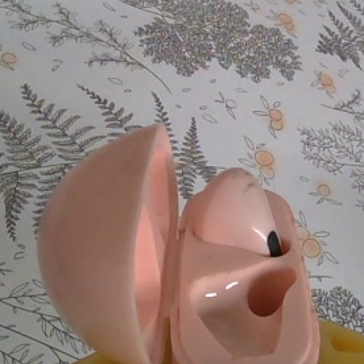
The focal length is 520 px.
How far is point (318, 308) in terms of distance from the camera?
0.276 metres

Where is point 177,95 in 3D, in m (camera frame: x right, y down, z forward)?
(-0.002, -0.053, 0.315)

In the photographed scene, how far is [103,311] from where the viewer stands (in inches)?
2.43

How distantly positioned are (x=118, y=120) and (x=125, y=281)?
9.49 inches

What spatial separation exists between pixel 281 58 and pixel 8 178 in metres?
0.205

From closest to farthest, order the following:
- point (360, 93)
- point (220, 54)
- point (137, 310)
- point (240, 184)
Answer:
point (137, 310)
point (240, 184)
point (220, 54)
point (360, 93)

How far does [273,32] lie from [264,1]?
0.031 metres

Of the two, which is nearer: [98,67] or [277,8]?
[98,67]

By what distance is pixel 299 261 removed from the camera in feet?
0.267

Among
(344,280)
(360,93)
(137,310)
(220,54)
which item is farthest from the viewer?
(360,93)

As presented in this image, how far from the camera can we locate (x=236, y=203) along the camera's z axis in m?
0.084

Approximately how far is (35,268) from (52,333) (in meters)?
0.030

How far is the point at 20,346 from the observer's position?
226 millimetres

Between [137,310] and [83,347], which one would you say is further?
[83,347]

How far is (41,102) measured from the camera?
0.285 metres

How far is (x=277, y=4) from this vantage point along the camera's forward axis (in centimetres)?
39.0

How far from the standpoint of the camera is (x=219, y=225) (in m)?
0.083

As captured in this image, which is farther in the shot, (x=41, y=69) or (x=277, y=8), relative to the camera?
(x=277, y=8)

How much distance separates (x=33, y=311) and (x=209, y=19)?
0.227 metres

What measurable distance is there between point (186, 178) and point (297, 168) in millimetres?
75

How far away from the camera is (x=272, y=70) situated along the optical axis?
35.3cm

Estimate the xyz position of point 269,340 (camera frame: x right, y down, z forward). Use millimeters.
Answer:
(12, 22, 71)

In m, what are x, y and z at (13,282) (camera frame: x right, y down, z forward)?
(-0.074, 0.045, 0.237)
